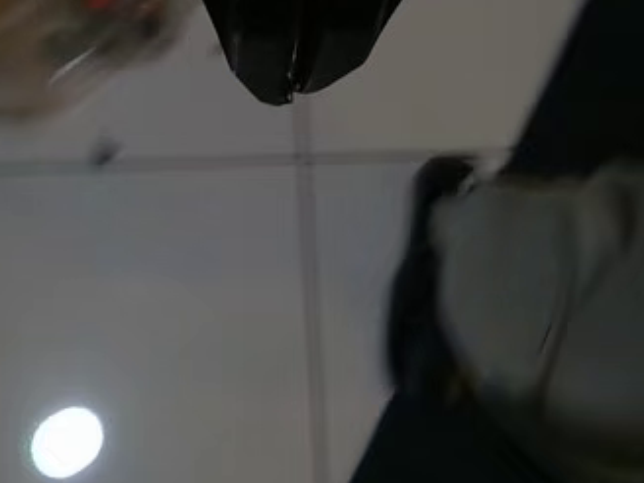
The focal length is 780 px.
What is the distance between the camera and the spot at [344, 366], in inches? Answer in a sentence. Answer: In this image, the depth of the spot at [344, 366] is roughly 23.5 inches.
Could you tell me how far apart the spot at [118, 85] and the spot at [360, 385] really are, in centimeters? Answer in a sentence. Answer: Between the spot at [118, 85] and the spot at [360, 385], the distance is 29.8 centimeters.
